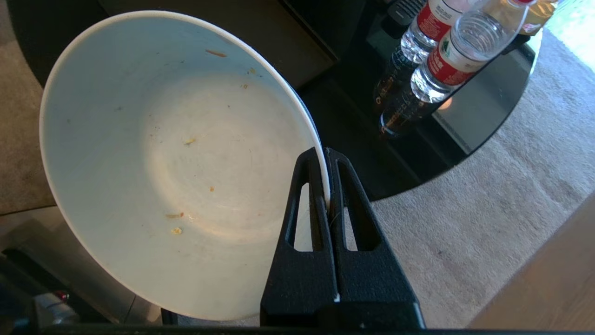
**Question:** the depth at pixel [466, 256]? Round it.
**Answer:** Maybe 85 centimetres.

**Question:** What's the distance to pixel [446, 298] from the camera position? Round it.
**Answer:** 81 centimetres from the camera.

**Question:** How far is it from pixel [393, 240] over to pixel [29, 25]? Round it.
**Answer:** About 88 centimetres.

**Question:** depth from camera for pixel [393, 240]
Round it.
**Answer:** I'd say 84 centimetres.

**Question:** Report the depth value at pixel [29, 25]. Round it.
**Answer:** It's 44 centimetres away.

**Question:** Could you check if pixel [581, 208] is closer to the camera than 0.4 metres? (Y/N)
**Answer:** N

